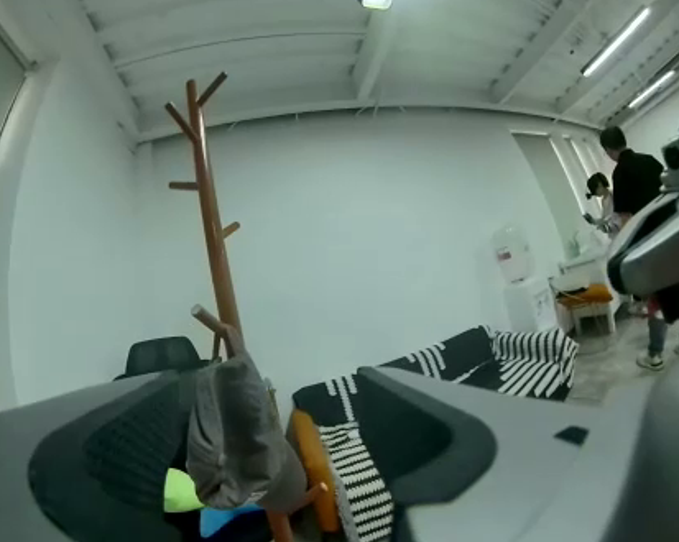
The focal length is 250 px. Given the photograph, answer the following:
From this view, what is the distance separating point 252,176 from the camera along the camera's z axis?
1.91 m

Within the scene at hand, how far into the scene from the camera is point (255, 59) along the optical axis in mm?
1512

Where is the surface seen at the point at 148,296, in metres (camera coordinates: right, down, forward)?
(-1.398, 0.227, 1.500)

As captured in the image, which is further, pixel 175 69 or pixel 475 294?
pixel 475 294

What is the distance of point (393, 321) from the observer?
79.41 inches

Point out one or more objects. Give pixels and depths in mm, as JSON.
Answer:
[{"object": "nearby coat stand", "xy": [211, 237], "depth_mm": 392}]

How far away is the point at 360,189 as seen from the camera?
215.4 cm

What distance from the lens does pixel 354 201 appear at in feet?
6.93

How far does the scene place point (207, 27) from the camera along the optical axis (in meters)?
1.08

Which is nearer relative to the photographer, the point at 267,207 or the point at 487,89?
the point at 267,207

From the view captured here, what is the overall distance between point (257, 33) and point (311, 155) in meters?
1.11

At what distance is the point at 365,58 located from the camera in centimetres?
175.9

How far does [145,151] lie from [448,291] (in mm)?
2989

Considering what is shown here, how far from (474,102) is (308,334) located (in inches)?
133.52

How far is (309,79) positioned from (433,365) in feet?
8.72

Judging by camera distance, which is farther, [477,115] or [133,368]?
[477,115]

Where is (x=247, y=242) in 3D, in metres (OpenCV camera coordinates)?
(-0.701, -0.217, 1.802)

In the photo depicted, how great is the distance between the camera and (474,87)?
2.71 meters
